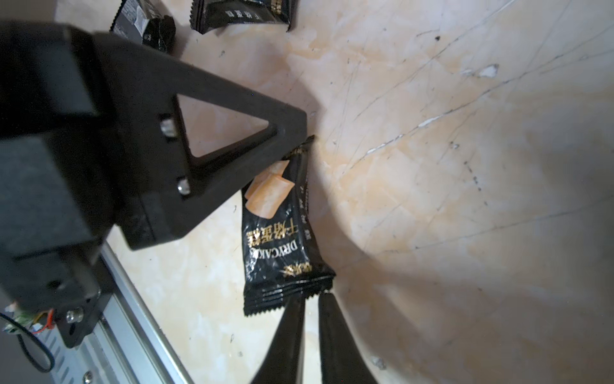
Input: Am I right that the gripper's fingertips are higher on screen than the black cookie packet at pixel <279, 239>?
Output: no
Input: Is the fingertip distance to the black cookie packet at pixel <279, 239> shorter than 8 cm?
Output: yes
